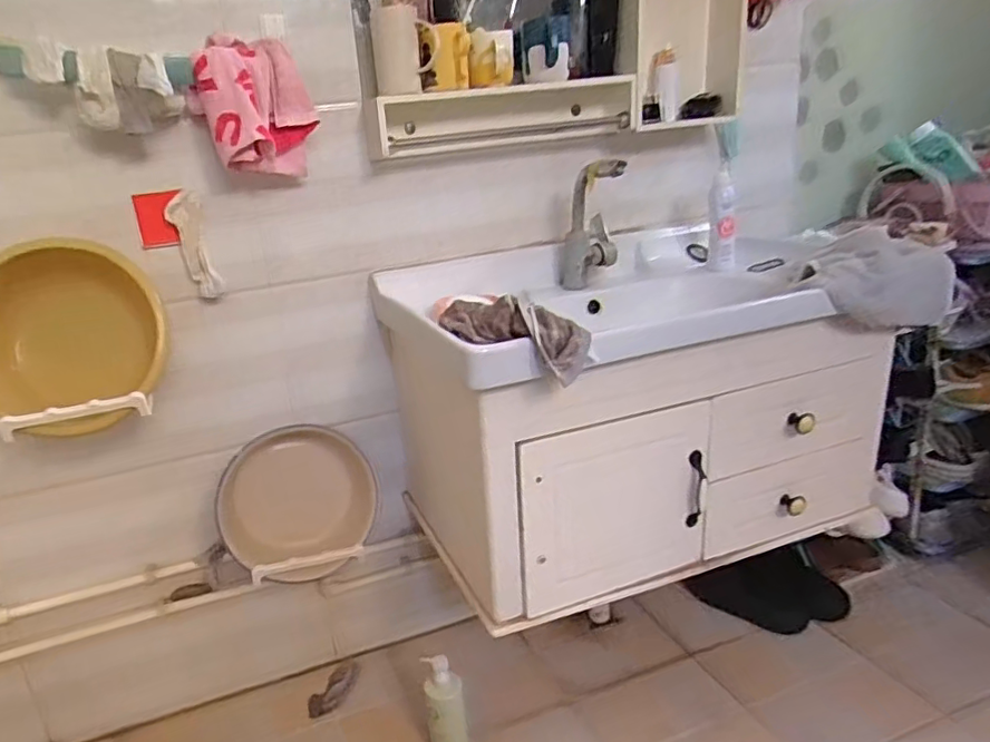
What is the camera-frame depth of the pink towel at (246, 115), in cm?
99.4
